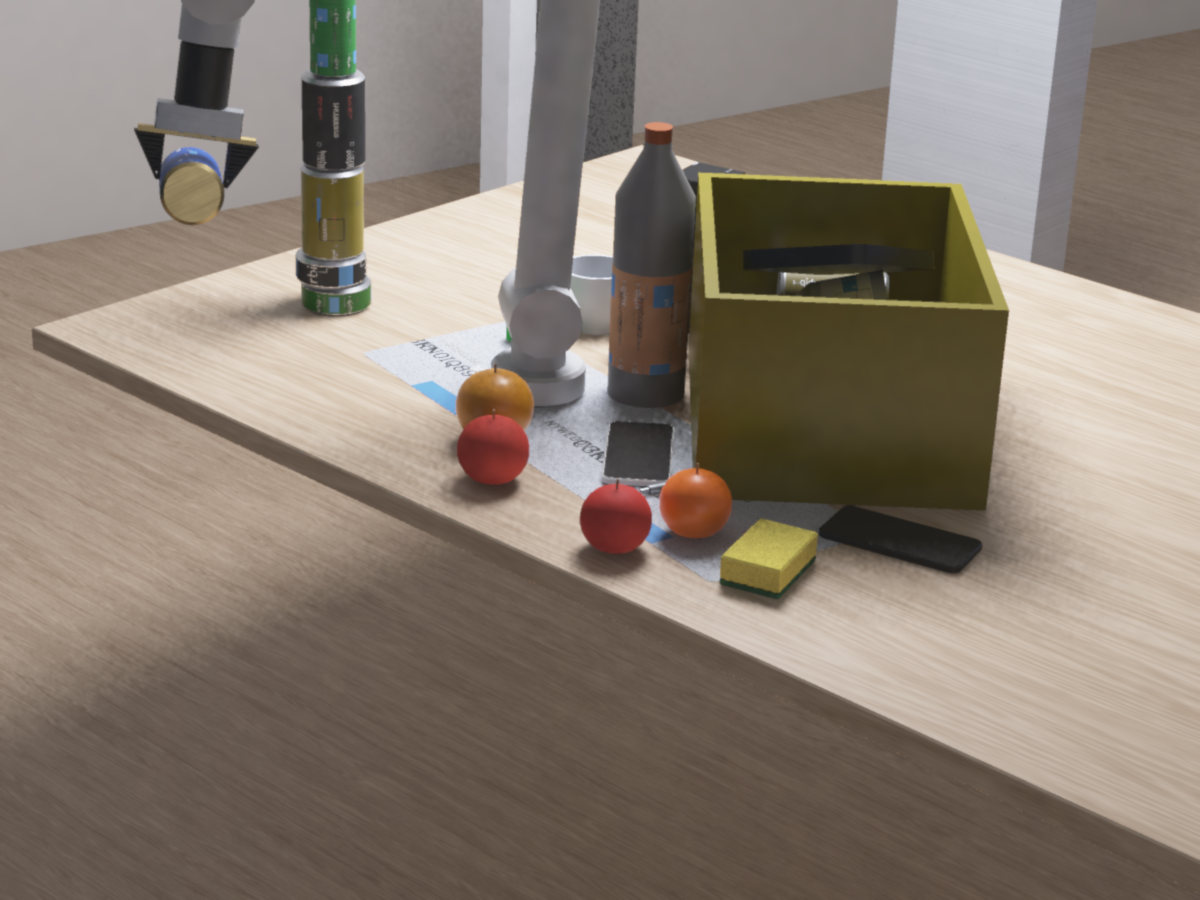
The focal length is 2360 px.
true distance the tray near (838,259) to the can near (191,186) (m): 0.7
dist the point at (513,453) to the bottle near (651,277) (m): 0.3
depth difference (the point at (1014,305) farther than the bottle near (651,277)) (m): 0.4
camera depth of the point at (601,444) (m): 2.5
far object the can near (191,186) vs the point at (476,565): point at (476,565)
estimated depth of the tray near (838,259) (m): 2.4
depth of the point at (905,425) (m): 2.4
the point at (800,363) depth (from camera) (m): 2.4
